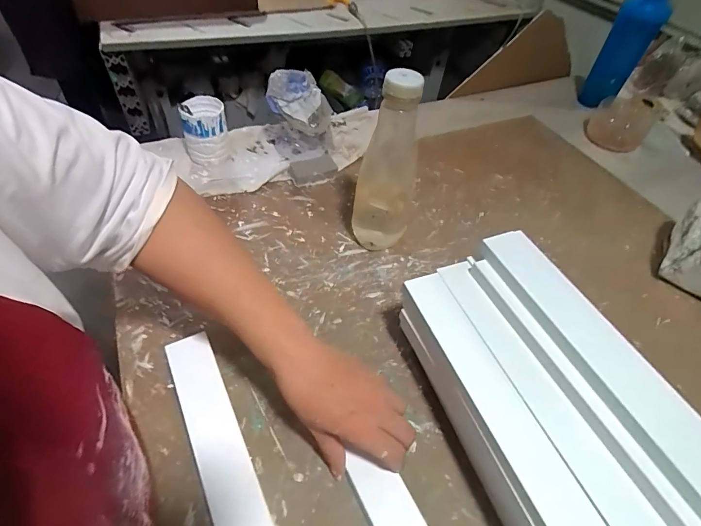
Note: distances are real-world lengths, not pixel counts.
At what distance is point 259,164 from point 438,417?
46.8 cm

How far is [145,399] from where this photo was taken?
38.1 cm

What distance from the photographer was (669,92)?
90.8 centimetres

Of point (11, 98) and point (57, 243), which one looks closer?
point (11, 98)

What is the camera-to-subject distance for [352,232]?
1.821ft

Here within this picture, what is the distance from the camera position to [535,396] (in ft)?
1.158

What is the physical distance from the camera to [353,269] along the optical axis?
51.5cm

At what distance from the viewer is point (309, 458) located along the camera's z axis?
0.361 metres

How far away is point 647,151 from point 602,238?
0.937ft

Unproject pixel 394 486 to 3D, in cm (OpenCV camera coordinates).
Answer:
(3.9, 19.5, 33.8)

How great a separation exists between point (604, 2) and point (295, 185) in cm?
137.7

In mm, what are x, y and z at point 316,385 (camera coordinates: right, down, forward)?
(-27, 98, 309)

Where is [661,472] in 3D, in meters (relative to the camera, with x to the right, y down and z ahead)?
(0.222, 0.150, 0.277)

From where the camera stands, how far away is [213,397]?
0.358m

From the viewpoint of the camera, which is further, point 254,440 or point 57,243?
point 254,440

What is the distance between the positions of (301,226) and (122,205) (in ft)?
0.976

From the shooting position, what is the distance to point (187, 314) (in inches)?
17.69

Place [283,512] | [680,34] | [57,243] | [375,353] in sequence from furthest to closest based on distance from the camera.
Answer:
1. [680,34]
2. [375,353]
3. [283,512]
4. [57,243]

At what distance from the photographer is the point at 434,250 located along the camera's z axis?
546 millimetres

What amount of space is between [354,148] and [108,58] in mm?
859

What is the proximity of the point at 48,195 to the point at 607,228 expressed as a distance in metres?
0.699

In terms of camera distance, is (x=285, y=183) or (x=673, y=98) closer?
(x=285, y=183)

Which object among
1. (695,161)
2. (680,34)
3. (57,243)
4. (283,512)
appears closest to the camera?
(57,243)
